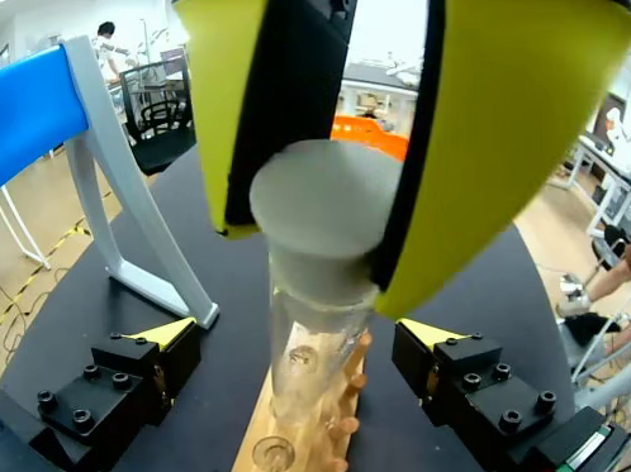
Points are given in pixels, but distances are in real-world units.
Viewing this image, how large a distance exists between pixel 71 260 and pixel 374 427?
6.052ft

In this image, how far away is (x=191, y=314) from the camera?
0.754ft

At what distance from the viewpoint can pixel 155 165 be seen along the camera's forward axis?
3.648ft

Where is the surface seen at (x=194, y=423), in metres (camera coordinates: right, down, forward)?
(-0.097, 0.160, 0.169)

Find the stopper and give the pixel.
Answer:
(319, 205)

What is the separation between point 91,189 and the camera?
193 mm

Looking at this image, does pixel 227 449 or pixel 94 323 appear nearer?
pixel 227 449

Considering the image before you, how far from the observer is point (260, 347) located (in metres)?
0.233

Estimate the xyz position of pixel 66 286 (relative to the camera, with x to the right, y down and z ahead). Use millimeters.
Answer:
(-326, 74, 236)

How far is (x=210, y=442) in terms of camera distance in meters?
0.159

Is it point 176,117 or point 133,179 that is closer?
point 133,179

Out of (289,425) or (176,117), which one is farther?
(176,117)

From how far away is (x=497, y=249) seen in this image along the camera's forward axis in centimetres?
35.7

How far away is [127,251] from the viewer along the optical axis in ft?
0.982

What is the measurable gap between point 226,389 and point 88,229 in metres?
1.904

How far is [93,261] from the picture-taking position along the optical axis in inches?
10.84

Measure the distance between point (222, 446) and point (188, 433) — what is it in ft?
0.101

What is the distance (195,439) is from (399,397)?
0.179 m

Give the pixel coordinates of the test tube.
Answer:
(313, 339)
